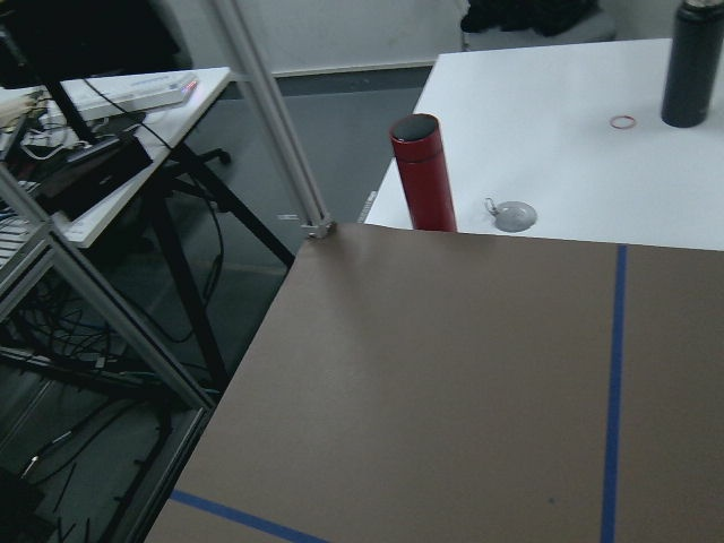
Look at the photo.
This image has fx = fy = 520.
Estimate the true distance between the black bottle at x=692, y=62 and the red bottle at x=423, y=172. About 42.1 cm.
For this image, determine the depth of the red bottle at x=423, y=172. About 64.8 cm.
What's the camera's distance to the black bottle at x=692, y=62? About 72.0 cm.
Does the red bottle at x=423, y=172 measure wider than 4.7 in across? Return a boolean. False
